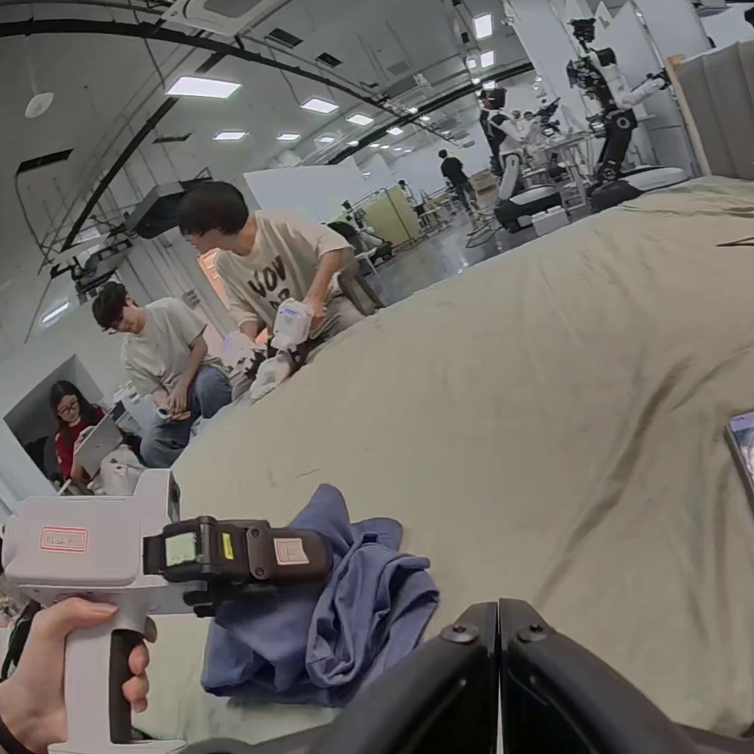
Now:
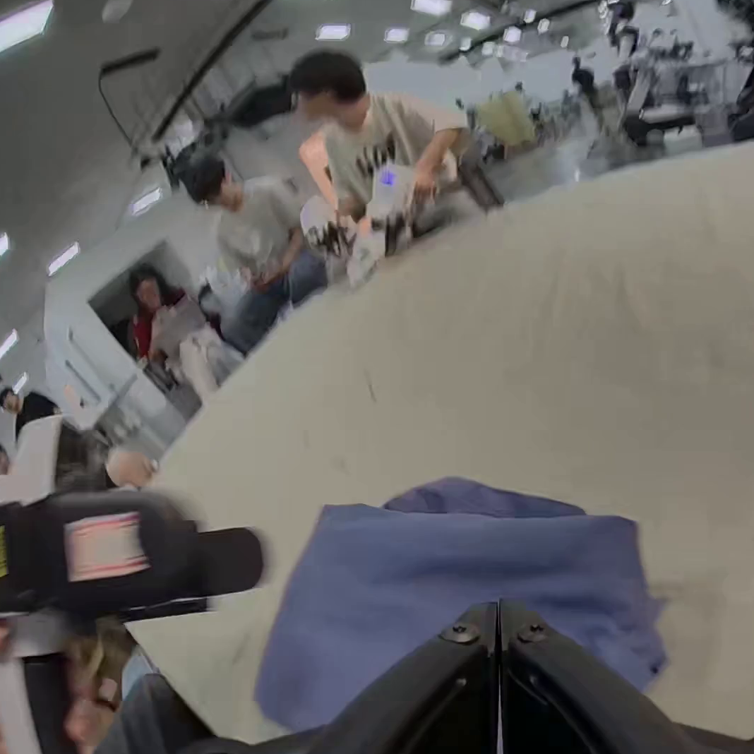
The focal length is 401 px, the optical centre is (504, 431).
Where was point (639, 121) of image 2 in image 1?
[511, 205]
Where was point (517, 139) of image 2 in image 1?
[402, 237]
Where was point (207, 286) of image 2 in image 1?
[121, 405]
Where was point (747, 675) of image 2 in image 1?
[498, 590]
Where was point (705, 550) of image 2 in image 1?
[473, 525]
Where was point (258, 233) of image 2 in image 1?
[162, 353]
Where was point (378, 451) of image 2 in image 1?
[280, 517]
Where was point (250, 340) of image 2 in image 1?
[168, 460]
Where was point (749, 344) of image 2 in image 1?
[520, 392]
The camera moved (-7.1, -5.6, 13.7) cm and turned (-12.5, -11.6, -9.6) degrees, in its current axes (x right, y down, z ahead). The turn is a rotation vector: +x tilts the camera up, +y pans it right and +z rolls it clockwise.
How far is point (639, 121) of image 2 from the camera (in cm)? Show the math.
Same point in image 1: (511, 205)
Lens distortion: too large to triangulate
Depth by eye ~ 286.9 cm
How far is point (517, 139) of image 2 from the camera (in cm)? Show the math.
Same point in image 1: (402, 237)
Lens distortion: too large to triangulate
Depth by eye ~ 559.2 cm
